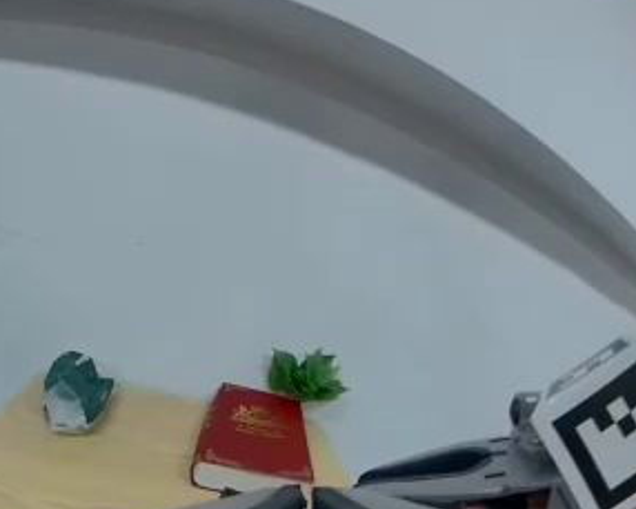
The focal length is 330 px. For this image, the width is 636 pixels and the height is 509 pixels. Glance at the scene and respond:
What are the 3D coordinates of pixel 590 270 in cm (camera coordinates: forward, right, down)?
(92.2, 87.5, 1.5)

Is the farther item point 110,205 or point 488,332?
point 488,332

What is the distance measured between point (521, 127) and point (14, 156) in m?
1.03

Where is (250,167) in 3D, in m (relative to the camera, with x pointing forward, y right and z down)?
(0.667, -0.133, -0.175)

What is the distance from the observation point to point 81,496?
29.4cm

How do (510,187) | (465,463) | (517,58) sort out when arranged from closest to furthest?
(465,463) → (517,58) → (510,187)

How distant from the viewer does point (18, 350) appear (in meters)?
0.56

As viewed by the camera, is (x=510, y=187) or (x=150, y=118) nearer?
(x=150, y=118)

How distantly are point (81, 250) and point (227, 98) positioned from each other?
1.366 ft

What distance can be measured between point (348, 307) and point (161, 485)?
19.81 inches

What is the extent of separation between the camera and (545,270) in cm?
86.9

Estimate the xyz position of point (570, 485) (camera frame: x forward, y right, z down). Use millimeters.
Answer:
(105, 114, 96)

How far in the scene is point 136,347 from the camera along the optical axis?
622 mm

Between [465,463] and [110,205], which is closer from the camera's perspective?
[465,463]

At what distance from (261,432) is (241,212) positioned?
421 mm

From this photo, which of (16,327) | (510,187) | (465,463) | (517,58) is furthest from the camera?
(510,187)

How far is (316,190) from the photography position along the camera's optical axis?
700 mm

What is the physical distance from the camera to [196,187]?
64.5cm

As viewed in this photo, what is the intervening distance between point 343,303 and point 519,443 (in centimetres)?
56.5

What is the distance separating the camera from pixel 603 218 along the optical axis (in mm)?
817

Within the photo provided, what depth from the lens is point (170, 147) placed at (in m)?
0.63

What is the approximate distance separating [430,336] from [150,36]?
910mm

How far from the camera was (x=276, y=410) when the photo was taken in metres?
0.61
